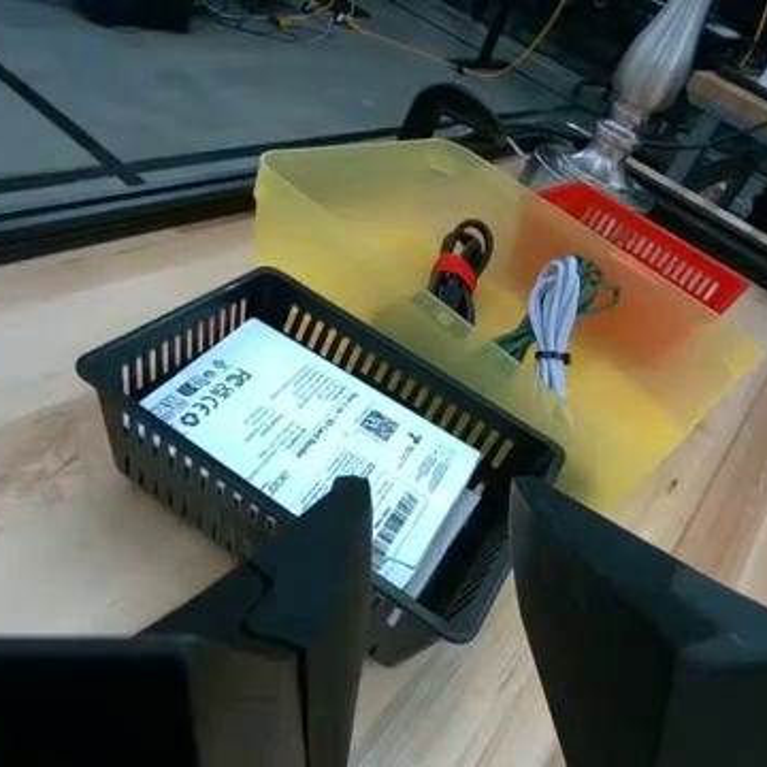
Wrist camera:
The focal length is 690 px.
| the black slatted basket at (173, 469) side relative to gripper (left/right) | Left. |
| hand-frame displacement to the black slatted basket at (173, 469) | Left 3.2 inches, down 1.9 inches and forward 4.5 inches. |
